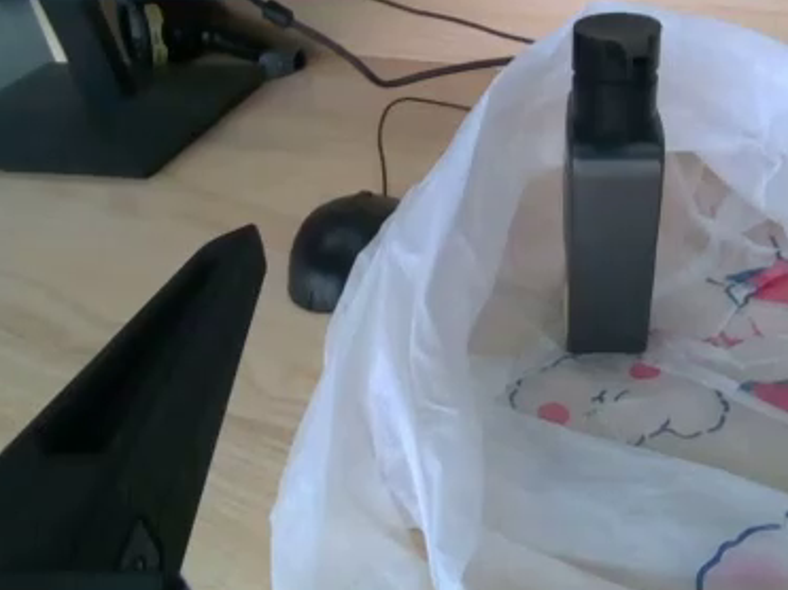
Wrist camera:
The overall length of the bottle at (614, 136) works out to 136mm.
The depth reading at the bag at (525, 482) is 249mm.
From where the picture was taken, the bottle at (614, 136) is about 256mm away.
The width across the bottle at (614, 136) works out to 34mm.
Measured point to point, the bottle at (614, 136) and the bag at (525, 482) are 128mm apart.
